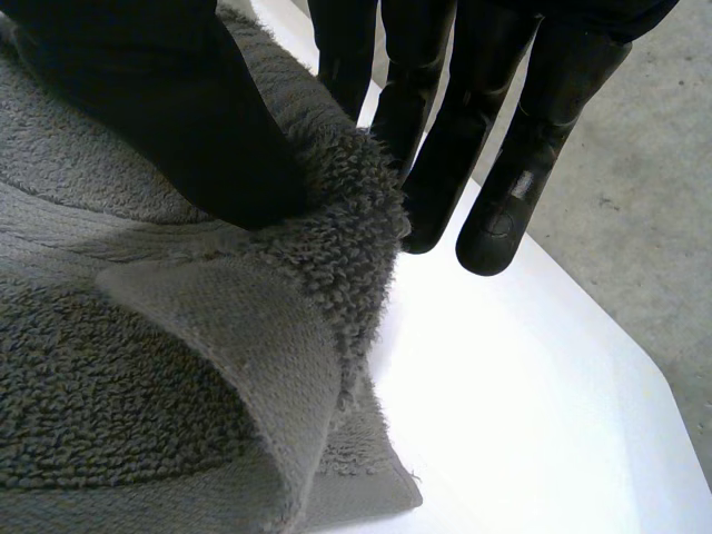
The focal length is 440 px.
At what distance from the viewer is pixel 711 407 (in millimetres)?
625

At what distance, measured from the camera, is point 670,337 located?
24.54 inches

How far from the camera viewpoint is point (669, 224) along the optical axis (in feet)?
1.927

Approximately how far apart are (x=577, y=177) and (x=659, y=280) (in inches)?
7.24

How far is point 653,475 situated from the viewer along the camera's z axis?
1.204ft

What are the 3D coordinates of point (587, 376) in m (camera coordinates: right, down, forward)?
(0.230, 0.110, 0.424)

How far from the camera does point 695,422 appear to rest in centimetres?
63.9

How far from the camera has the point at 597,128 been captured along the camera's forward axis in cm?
59.3

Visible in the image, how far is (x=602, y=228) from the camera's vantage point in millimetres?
624

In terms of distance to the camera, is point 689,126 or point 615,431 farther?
point 689,126

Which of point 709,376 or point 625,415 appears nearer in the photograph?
point 625,415

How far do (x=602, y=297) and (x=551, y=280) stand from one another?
0.130 metres

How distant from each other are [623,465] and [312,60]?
57.7 centimetres

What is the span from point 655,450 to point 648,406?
0.082 metres

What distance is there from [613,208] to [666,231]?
0.073 meters

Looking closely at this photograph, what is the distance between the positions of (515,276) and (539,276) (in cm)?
7.5

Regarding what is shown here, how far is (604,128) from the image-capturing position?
0.590 m

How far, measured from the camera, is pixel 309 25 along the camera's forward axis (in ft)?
2.296

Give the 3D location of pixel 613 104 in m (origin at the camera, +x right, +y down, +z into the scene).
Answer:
(0.348, -0.212, 0.577)

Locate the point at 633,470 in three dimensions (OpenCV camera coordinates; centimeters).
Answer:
(22.7, 16.7, 35.0)

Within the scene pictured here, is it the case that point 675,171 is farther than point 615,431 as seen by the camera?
Yes
